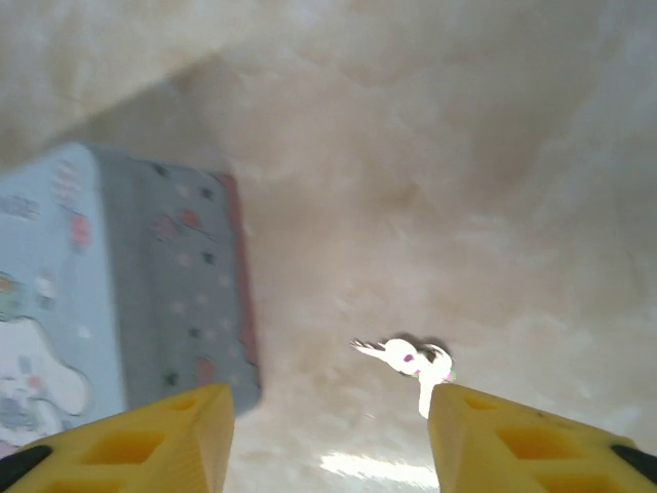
proximity winner pixel (421, 353) vs pixel (304, 416) - pixel (421, 353)
farther of pixel (47, 234) and pixel (312, 39) - pixel (312, 39)
camera range to the key @ (408, 359) - 16.4 centimeters
depth order pixel (81, 213) vs pixel (279, 266) - farther - pixel (279, 266)
distance from camera to pixel (417, 26) - 15.7 centimeters
